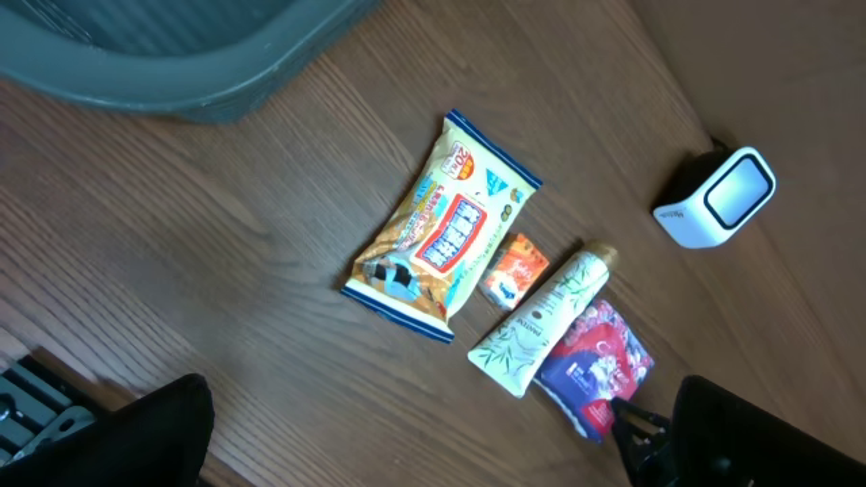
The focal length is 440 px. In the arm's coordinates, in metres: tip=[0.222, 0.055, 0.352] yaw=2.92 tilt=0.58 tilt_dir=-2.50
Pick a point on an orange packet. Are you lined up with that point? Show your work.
Orange packet: pixel (518, 264)
Going straight down, the gripper lands at: (286, 268)
Offset right in the picture ≈ 0.248 m
Offset up in the picture ≈ 0.002 m
Picture right, in the arm's axes = (cos(yaw), sin(yaw)) = (cos(2.92), sin(2.92)) = (-0.976, 0.220)
Picture up, in the arm's axes = (-sin(yaw), cos(yaw)) = (-0.220, -0.976)
Move = offset right × picture right + offset up × picture up = 0.248 × (-0.976, 0.220) + 0.002 × (-0.220, -0.976) = (-0.242, 0.053) m
Target = tip + move = (0.222, 0.055) + (-0.242, 0.053) = (-0.020, 0.108) m
Distance to move = √((-0.242)² + 0.053²) = 0.248 m
Lined up (within 0.02 m)? 0.248 ≥ 0.02, so no
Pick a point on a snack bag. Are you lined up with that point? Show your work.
Snack bag: pixel (420, 268)
Going straight down, the gripper lands at: (286, 268)
Offset right in the picture ≈ 0.132 m
Offset up in the picture ≈ -0.001 m
Picture right, in the arm's axes = (cos(yaw), sin(yaw)) = (cos(2.92), sin(2.92)) = (-0.976, 0.220)
Picture up, in the arm's axes = (-sin(yaw), cos(yaw)) = (-0.220, -0.976)
Move = offset right × picture right + offset up × picture up = 0.132 × (-0.976, 0.220) + (-0.001) × (-0.220, -0.976) = (-0.129, 0.030) m
Target = tip + move = (0.222, 0.055) + (-0.129, 0.030) = (0.093, 0.085) m
Distance to move = √((-0.129)² + 0.030²) = 0.132 m
Lined up (within 0.02 m)? 0.132 ≥ 0.02, so no
